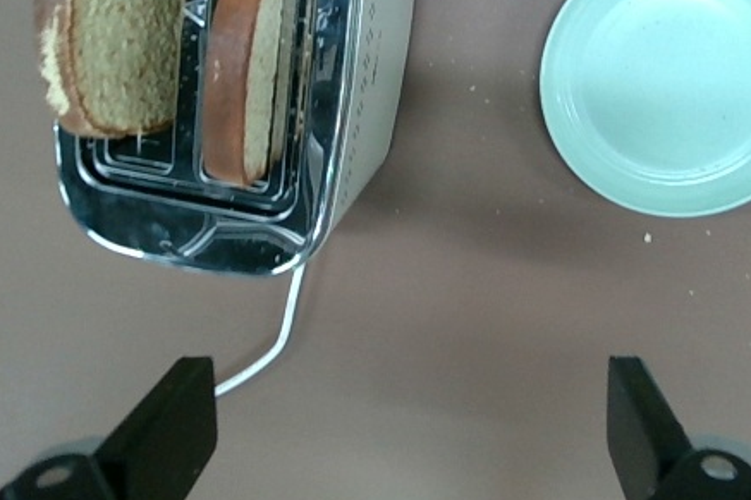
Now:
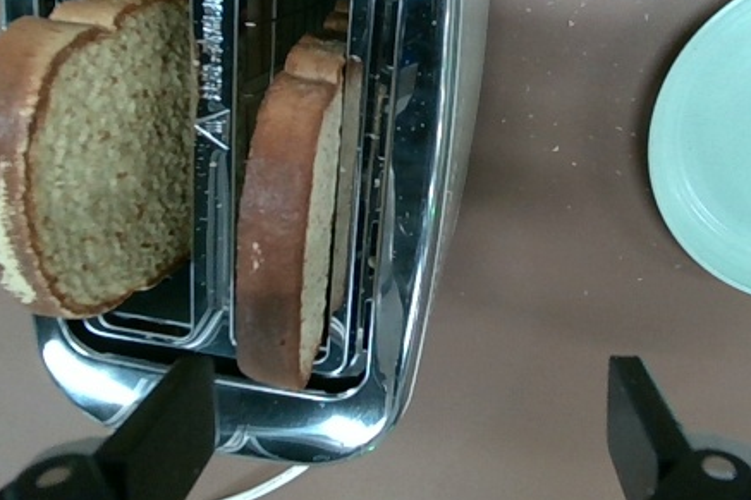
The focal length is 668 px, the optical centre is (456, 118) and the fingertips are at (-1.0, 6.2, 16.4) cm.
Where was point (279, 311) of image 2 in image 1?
[230, 115]
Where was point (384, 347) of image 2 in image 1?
[309, 179]
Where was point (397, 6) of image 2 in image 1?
out of view
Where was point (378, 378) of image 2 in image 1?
[305, 198]
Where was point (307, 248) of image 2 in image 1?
[251, 72]
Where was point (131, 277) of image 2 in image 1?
[131, 119]
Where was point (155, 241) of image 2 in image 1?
[149, 100]
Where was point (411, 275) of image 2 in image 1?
[330, 123]
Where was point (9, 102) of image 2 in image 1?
out of view
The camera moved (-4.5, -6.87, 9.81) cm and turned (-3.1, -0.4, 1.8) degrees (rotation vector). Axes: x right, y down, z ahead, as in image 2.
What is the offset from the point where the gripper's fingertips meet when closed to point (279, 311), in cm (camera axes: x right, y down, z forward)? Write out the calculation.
Same point in image 1: (230, 115)
Lens distortion: small
Without the rotation = (230, 115) rotated by (3.1, 0.4, -1.8) degrees = (234, 86)
Parallax in y = 86 - 311 = -225 px
Pixels from centre = 86 - 118 = -32 px
Depth = (focal length * move down - pixels from centre * move ahead) / parallax = (668 * (-6.87) - (-32) * 9.81) / (-225) = (-4589.16 - (-313.92)) / (-225) = -4275.24 / (-225) = 19.0 cm
Right of the camera = (x - centre x) * depth / focal length = (279 - 456) * 19.0 / 668 = -5.0 cm
Down from the camera = (y - centre y) * depth / focal length = (311 - 118) * 19.0 / 668 = 5.5 cm
Offset = (right, down, depth) - fingertips = (-5.0, 5.5, 19.0) - (-1.0, 6.2, 16.4) = (-4.0, -0.7, 2.6) cm
Is that point where the fingertips would close? no
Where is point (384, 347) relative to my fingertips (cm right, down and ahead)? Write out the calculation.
Same point in image 1: (309, 179)
Lens distortion: small
Without the rotation = (309, 179) rotated by (3.1, 0.4, -1.8) degrees = (316, 147)
Parallax in y = 147 - 347 = -200 px
Pixels from centre = 147 - 118 = 29 px
Depth = (focal length * move down - pixels from centre * move ahead) / parallax = (668 * (-6.87) - 29 * 9.81) / (-200) = (-4589.16 - 284.49) / (-200) = -4873.65 / (-200) = 24.4 cm
Right of the camera = (x - centre x) * depth / focal length = (384 - 456) * 24.4 / 668 = -2.6 cm
Down from the camera = (y - centre y) * depth / focal length = (347 - 118) * 24.4 / 668 = 8.4 cm
Offset = (right, down, depth) - fingertips = (-2.6, 8.4, 24.4) - (-1.0, 6.2, 16.4) = (-1.6, 2.2, 8.0) cm
Is that point where the fingertips would close? no
